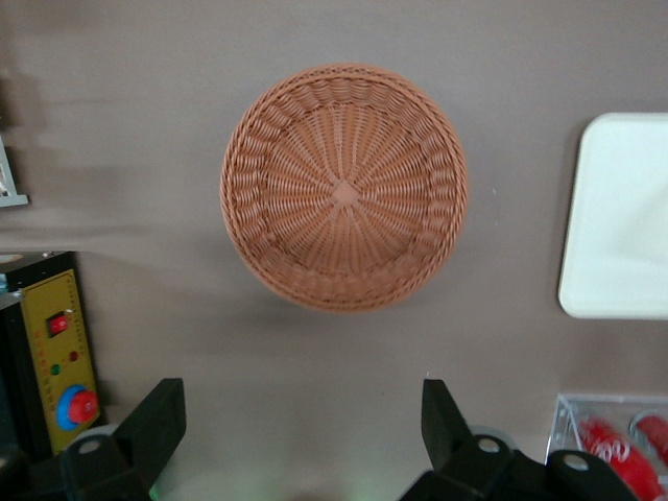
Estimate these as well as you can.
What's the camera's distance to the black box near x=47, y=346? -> Estimated at 503 millimetres.
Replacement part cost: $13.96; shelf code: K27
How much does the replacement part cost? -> The replacement part costs $13.96.
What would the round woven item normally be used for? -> Holding bread, fruit or small items
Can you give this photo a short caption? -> A round woven basket sits between a white tray and a box with a yellow control panel.
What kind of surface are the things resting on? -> A plain, smooth grey surface
